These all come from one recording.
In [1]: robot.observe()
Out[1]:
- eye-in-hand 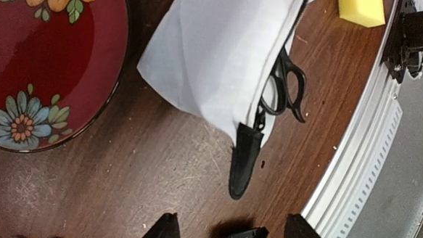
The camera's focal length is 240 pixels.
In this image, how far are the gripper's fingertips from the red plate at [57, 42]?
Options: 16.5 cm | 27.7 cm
16.5 cm
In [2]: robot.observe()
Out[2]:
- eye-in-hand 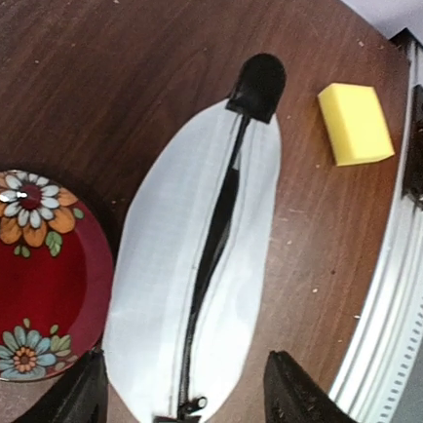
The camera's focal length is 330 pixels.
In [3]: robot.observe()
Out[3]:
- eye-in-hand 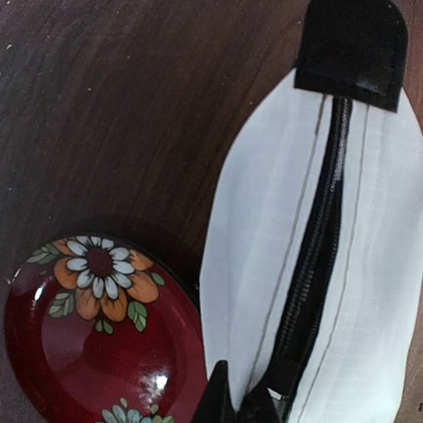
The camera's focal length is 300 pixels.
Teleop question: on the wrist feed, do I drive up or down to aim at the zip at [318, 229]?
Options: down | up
up
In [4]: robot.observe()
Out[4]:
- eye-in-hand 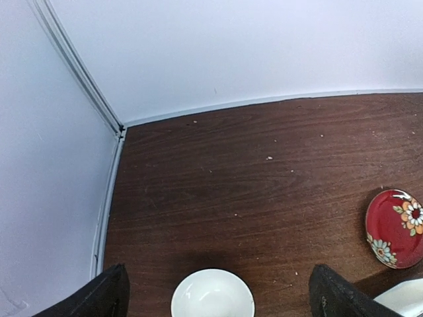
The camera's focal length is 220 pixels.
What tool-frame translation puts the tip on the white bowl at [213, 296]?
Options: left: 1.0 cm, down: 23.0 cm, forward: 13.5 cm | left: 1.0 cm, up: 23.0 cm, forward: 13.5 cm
left: 1.0 cm, down: 23.0 cm, forward: 13.5 cm
